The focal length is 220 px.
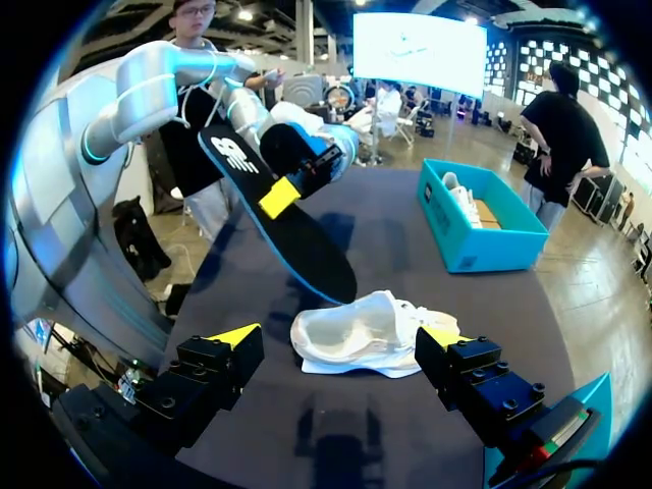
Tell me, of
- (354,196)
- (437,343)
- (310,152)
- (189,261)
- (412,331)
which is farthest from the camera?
(189,261)

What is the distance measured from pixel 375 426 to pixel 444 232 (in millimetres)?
457

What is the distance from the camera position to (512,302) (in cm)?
39.6

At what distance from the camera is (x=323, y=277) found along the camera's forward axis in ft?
0.74

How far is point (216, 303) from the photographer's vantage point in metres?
0.42

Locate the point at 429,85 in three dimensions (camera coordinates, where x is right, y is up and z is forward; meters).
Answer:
(0.656, 1.218, 1.129)

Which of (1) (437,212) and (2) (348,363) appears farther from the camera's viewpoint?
(1) (437,212)

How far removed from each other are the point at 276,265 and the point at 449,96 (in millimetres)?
6280

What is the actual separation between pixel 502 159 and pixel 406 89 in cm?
265.2

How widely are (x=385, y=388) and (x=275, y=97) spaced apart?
205.02 inches

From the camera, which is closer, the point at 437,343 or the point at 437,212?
the point at 437,343

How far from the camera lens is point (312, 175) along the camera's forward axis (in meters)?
0.25

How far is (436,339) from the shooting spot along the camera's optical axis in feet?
0.29

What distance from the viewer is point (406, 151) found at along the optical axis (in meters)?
3.19

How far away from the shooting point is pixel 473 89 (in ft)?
3.18

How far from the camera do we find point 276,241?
0.614ft

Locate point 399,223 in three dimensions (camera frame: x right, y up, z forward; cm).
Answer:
(17.4, 7.8, 60.8)

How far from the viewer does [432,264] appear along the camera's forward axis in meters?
0.49

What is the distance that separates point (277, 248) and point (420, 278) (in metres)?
0.38

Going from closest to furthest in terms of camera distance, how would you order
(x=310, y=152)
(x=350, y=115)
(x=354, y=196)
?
1. (x=310, y=152)
2. (x=354, y=196)
3. (x=350, y=115)

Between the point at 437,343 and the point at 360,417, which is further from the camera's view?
the point at 360,417

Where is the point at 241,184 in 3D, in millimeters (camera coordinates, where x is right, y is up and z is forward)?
(-90, 60, 176)

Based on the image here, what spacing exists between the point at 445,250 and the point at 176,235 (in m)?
2.37
